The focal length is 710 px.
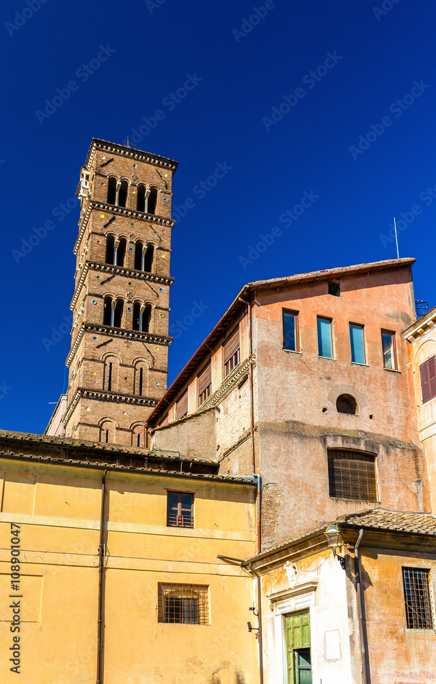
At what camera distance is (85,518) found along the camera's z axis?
21.4 m

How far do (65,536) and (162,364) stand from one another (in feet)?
86.6

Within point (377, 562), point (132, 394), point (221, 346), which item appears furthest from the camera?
point (132, 394)

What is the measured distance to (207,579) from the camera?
2212cm

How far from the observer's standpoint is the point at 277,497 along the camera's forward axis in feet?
76.3

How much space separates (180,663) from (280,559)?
164 inches

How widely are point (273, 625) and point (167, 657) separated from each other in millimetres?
3254

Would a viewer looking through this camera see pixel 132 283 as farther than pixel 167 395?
Yes

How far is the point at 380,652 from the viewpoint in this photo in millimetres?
17562

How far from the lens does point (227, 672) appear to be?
21.1 metres

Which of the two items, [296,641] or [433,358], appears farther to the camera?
[433,358]

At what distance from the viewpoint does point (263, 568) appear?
21953 mm

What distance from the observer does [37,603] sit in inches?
781

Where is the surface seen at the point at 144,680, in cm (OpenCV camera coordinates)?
(-208, 958, 2005)

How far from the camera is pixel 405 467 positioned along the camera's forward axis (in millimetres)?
25234

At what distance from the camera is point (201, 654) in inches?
826

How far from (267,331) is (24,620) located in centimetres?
1223

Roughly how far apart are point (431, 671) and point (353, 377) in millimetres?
10704

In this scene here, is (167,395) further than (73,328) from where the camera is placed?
No

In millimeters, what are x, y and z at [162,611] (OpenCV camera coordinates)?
(-1673, 8099, 21250)

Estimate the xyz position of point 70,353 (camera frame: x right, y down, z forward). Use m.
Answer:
(-10.37, 0.79, 49.81)

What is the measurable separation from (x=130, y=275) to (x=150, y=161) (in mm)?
10512

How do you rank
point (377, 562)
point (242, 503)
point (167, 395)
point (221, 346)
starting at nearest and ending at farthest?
1. point (377, 562)
2. point (242, 503)
3. point (221, 346)
4. point (167, 395)
